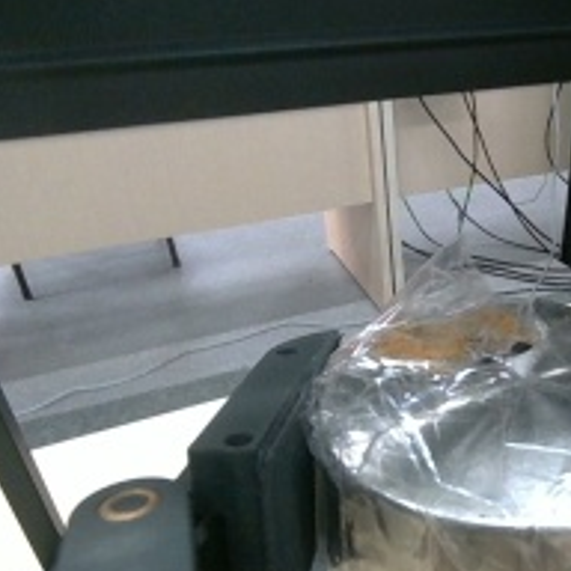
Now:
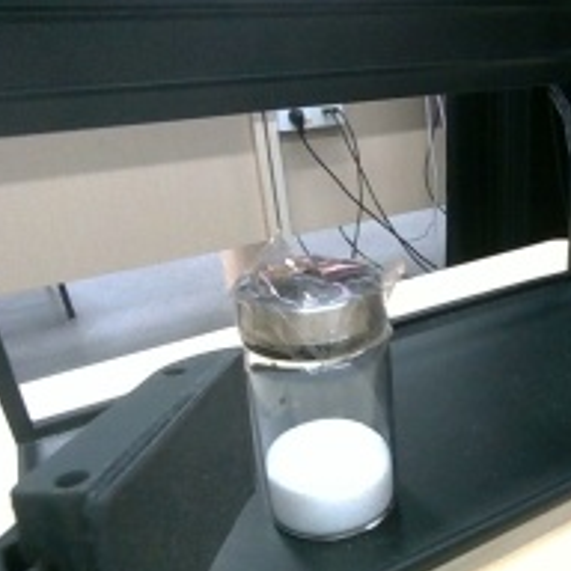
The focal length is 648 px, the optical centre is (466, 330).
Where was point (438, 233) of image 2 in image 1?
[556, 202]
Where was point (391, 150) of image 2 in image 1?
[511, 106]
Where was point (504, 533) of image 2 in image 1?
out of view
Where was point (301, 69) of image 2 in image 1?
[483, 30]
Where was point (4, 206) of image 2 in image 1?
[113, 157]
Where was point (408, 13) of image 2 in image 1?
out of view
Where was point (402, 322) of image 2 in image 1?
out of view
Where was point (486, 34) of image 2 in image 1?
out of view
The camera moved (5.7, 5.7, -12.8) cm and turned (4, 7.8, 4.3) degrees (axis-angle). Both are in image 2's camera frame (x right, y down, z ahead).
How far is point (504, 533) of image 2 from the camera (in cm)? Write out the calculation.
Match in image 1: out of view, so can't triangulate
Depth ~ 28.6 cm
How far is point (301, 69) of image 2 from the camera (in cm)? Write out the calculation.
Match in image 1: (483, 30)
Lens distortion: small
Without the rotation = (483, 30) rotated by (-4, -7.8, -4.3) degrees = (375, 84)
Parallax in x = 375 - 301 = 74 px
Pixels from centre = 375 - 466 = -91 px
Depth = (focal length * move right - pixels from centre * move ahead) / parallax = (648 * 5.7 - (-91) * (-12.8)) / 74 = (3693.6 - 1164.8) / 74 = 2528.8 / 74 = 34.2 cm
